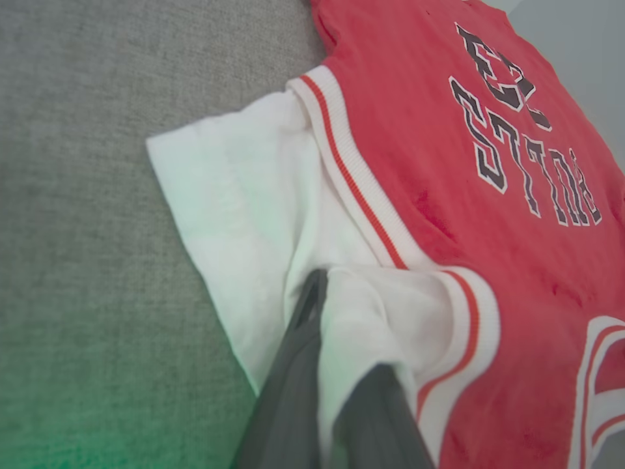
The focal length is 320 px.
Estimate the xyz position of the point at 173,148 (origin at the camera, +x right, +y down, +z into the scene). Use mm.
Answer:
(-38, -23, 88)

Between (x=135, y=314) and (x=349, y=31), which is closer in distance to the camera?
(x=135, y=314)

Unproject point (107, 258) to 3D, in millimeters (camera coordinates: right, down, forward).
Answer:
(-47, 6, 75)

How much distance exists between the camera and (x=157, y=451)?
0.228 ft

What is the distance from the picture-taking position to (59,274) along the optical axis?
0.071 m

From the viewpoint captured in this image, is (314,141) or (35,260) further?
(314,141)

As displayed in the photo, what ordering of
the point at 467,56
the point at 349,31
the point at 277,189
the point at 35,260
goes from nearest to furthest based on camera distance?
1. the point at 35,260
2. the point at 277,189
3. the point at 349,31
4. the point at 467,56

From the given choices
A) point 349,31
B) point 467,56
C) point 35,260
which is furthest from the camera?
point 467,56

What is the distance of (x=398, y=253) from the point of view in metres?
0.106

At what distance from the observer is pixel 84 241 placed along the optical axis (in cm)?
7.4

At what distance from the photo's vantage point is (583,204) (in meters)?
0.212

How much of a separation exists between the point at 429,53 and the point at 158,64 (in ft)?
0.469

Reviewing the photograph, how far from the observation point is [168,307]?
78 millimetres

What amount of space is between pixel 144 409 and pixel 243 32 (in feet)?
0.394

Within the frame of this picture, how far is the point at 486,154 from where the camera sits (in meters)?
0.160

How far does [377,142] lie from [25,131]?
0.332 feet

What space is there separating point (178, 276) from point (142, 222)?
1.6 cm

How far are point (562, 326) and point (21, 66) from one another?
8.05 inches

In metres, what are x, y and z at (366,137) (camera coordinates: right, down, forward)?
(0.020, -0.036, 0.115)

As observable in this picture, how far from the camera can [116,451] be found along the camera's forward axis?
0.067 metres

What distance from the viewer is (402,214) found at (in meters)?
0.112

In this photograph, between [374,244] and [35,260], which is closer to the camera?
[35,260]
